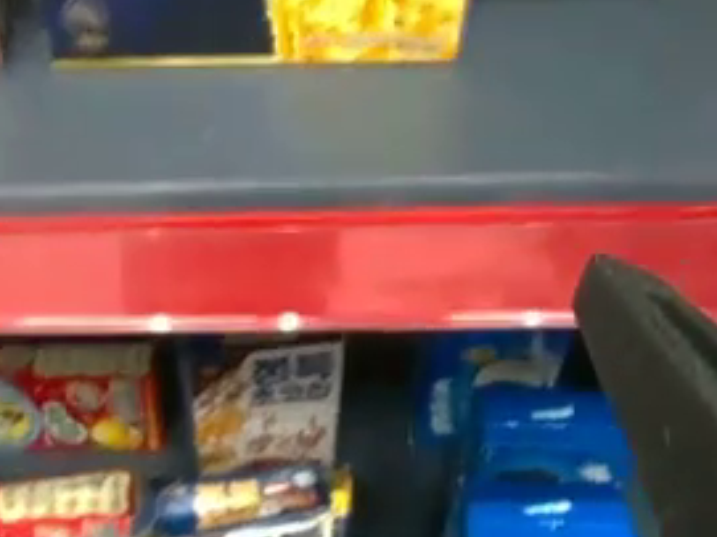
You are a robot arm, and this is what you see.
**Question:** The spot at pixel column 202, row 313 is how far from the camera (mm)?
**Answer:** About 292 millimetres.

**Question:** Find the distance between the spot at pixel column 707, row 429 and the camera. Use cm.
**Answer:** About 10.1 centimetres.

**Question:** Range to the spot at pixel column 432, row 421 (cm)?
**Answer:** Approximately 68.8 centimetres.

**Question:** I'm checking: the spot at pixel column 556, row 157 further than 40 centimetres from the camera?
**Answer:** no

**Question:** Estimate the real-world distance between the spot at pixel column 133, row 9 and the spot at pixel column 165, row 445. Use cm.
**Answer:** It comes to 41.3 centimetres.

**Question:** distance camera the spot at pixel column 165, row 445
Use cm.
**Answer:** The depth is 65.5 centimetres.

